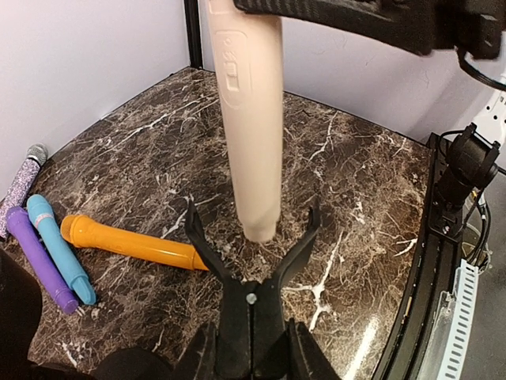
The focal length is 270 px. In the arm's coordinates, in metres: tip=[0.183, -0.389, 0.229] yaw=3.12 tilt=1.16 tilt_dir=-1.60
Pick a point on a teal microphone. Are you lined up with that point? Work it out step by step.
Teal microphone: pixel (41, 214)
Where the gripper would land if lowered vertically: (252, 335)
Gap right in the picture ≈ -0.327 m
Gap up in the picture ≈ 0.185 m
Picture right, in the arm's axes = (cos(yaw), sin(yaw)) = (cos(3.12), sin(3.12)) = (-1.000, 0.022)
Picture up, in the arm's axes = (-sin(yaw), cos(yaw)) = (-0.022, -1.000)
Move = gap right × picture right + gap up × picture up = -0.327 × (-1.000, 0.022) + 0.185 × (-0.022, -1.000) = (0.323, -0.192) m
Goal = tip + move = (0.183, -0.389) + (0.323, -0.192) = (0.506, -0.581) m
Distance to move = √(0.323² + (-0.192)²) = 0.376 m
Lined up (within 0.02 m)? 0.376 ≥ 0.02, so no
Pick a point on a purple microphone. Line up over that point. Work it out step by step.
Purple microphone: pixel (20, 227)
Where the gripper would land if lowered vertically: (252, 335)
Gap right in the picture ≈ -0.365 m
Gap up in the picture ≈ 0.157 m
Picture right, in the arm's axes = (cos(yaw), sin(yaw)) = (cos(3.12), sin(3.12)) = (-1.000, 0.022)
Picture up, in the arm's axes = (-sin(yaw), cos(yaw)) = (-0.022, -1.000)
Move = gap right × picture right + gap up × picture up = -0.365 × (-1.000, 0.022) + 0.157 × (-0.022, -1.000) = (0.362, -0.165) m
Goal = tip + move = (0.183, -0.389) + (0.362, -0.165) = (0.545, -0.554) m
Distance to move = √(0.362² + (-0.165)²) = 0.398 m
Lined up to begin with (within 0.02 m)? 0.398 ≥ 0.02, so no
